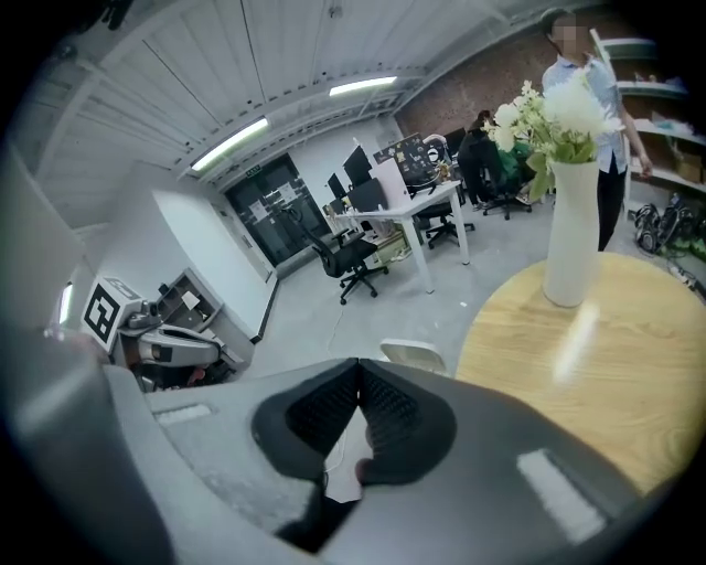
Please tell me whether the surface at column 437, row 306 or the surface at column 386, row 297 is farther from the camera.
Answer: The surface at column 386, row 297.
which one is more distant the surface at column 384, row 173 or the surface at column 271, row 260
Answer: The surface at column 271, row 260.
In this image, which is closer: the surface at column 329, row 373 or the surface at column 280, row 254?
Answer: The surface at column 329, row 373.
Find the depth of the surface at column 385, row 128.
Answer: 364 cm.
Checking: how far is the surface at column 280, row 254 from the surface at column 271, row 260?
Answer: 31 cm.
